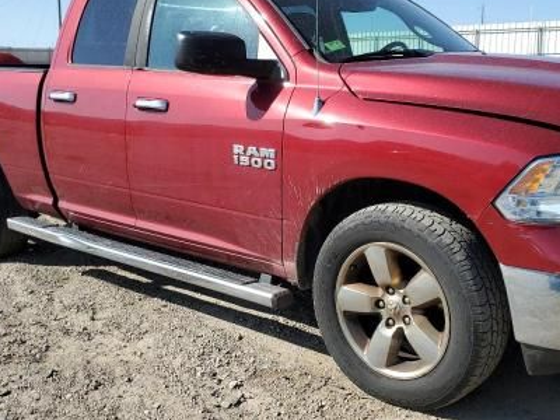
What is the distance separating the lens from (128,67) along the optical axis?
421 centimetres

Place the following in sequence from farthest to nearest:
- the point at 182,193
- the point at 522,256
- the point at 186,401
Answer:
the point at 182,193
the point at 186,401
the point at 522,256

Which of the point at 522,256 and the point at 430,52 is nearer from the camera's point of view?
the point at 522,256

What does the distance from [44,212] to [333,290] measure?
2.55 metres

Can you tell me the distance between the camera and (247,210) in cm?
359

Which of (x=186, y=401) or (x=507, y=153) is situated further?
(x=186, y=401)

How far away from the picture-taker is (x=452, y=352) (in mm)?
2865

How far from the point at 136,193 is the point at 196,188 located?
519 millimetres

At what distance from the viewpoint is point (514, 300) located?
2.70 m

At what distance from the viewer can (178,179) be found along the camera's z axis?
3.87 meters

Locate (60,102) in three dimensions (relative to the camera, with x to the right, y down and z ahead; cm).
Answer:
(-131, -64, 452)

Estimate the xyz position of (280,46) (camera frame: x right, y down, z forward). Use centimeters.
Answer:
(0, -77, 349)

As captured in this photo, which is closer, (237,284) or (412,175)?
(412,175)

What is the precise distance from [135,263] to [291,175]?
4.00ft

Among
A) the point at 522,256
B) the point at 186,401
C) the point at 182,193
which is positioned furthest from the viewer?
the point at 182,193

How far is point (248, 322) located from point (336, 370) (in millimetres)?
764

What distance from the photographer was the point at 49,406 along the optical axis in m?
3.25

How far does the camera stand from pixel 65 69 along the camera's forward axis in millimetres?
4617

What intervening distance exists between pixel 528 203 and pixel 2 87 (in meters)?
3.72

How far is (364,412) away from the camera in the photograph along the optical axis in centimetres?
313

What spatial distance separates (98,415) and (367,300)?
1223 millimetres

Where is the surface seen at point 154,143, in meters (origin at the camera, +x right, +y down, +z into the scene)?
(-0.66, -0.35, 3.94)

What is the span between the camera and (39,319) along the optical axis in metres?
4.32
